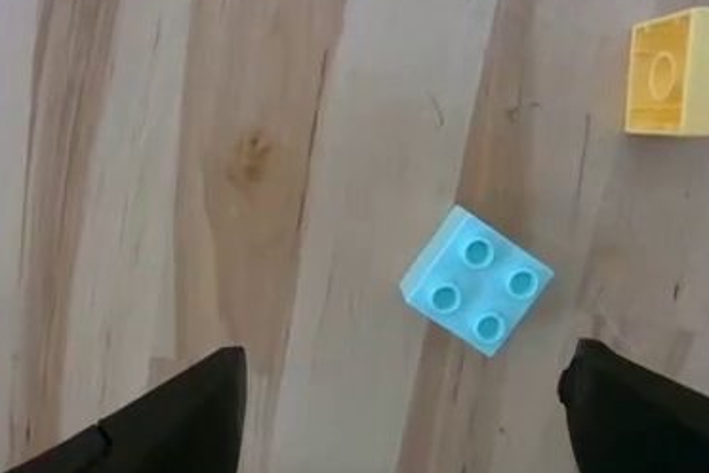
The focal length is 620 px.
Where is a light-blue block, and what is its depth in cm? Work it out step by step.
Position in the image: (477, 279)
Opposite edges: (443, 327), (505, 237)
Apparent size = √((505 - 443)² + (327 - 237)²) = 109 px
True size ≈ 3.1 cm
Distance = focal length × true size / apparent size = 620 × 3.1 / 109 = 17.6 cm
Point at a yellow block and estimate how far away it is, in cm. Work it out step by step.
Position in the image: (696, 73)
Opposite edges: (696, 8), (696, 136)
Apparent size = 136 - 8 = 128 px
True size ≈ 3.2 cm
Distance = focal length × true size / apparent size = 620 × 3.2 / 128 = 15.5 cm
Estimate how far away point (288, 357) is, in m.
0.205
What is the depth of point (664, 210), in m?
0.197
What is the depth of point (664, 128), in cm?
16.8
